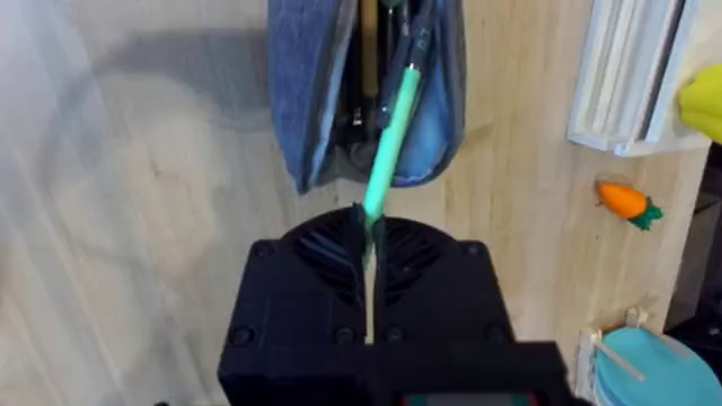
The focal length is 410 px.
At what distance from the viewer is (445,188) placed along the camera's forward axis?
352mm

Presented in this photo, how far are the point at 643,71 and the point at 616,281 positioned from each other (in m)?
0.252

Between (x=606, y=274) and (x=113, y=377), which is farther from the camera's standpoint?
(x=606, y=274)

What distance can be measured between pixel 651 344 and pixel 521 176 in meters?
0.277

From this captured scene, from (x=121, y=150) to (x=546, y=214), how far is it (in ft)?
1.189

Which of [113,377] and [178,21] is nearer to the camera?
[178,21]

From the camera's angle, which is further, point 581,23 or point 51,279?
point 581,23

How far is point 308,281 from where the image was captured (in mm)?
134

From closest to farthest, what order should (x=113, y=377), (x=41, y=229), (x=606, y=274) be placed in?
(x=41, y=229), (x=113, y=377), (x=606, y=274)

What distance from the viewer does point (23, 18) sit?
22.6 cm

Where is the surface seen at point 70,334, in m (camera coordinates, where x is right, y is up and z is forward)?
(-0.209, -0.097, 0.291)

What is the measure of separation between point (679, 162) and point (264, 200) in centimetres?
43.1

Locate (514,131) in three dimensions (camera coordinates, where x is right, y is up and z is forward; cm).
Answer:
(12.8, 5.7, 35.5)

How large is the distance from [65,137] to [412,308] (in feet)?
0.800

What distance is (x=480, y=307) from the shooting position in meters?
0.124

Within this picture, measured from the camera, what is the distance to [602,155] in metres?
0.398

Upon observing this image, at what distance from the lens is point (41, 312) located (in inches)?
11.03

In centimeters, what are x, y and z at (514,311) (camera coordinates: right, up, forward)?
(15.7, -12.1, 43.5)

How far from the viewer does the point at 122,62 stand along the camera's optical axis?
0.811ft

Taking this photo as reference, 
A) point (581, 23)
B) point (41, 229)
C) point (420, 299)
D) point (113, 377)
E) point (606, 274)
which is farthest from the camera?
point (606, 274)

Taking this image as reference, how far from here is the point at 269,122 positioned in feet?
0.940

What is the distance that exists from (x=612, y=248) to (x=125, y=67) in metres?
0.480

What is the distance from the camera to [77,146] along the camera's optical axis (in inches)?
10.01
